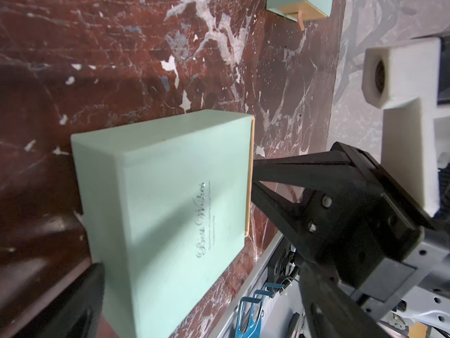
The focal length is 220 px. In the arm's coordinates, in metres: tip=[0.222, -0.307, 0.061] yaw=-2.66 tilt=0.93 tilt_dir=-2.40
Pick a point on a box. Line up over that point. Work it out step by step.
Box: at (177, 219)
Where the gripper would land: (181, 261)
Error right in the picture ~ -0.001 m
Error up in the picture ~ 0.021 m
Picture right, in the arm's axes = (cos(yaw), sin(yaw)) = (cos(-2.66), sin(-2.66)) = (-0.886, -0.463)
Picture up, in the arm's axes = (-sin(yaw), cos(yaw)) = (0.463, -0.886)
Move = error right * picture right + error up * picture up = -0.001 * (-0.886, -0.463) + 0.021 * (0.463, -0.886) = (0.011, -0.018) m
Goal = tip + move = (0.222, -0.307) + (0.011, -0.018) = (0.233, -0.325) m
Distance to move = sqrt(0.011**2 + (-0.018)**2) = 0.021 m
Lined up before moving (within 0.02 m)? 0.021 >= 0.02, so no
